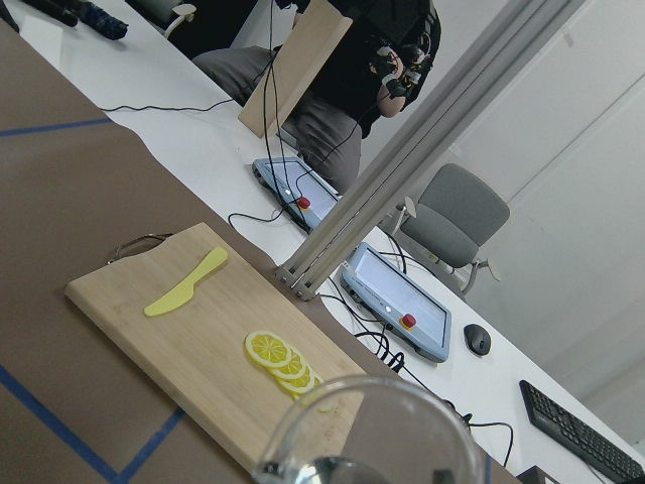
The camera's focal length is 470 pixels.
Give me the depth of the surface at (220,163). A rough figure will do.
1.09 m
The surface at (617,281) from the surface at (134,198), distance? A rough figure will do.
2.54 m
The surface at (274,346) — depth? A rough figure will do.
0.57 m
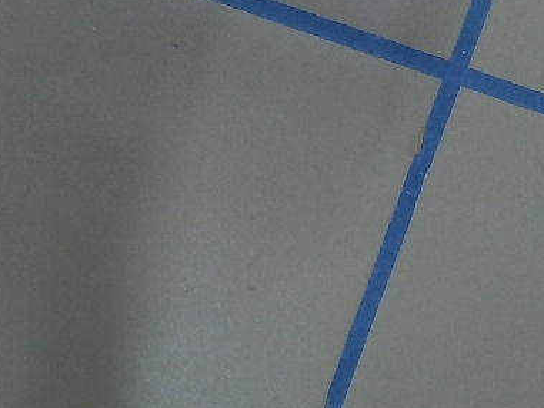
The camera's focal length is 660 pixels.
Give me the depth of the surface at (479,243). A rough figure will do.
0.36 m
The surface at (224,40) from the surface at (264,77), distance? A rough figure will do.
0.03 m
The surface at (333,74) — depth? A rough figure will do.
0.34 m
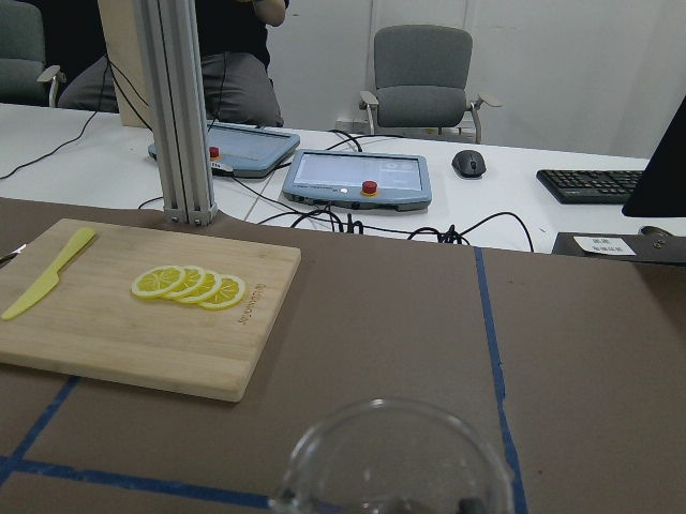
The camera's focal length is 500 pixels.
Give me the depth of the surface at (266,316). A rough figure will do.
0.52 m
The surface at (527,117) from the surface at (167,96), distance? A rough figure will do.
2.26 m
The surface at (177,55) — depth? A rough figure will do.
0.57 m
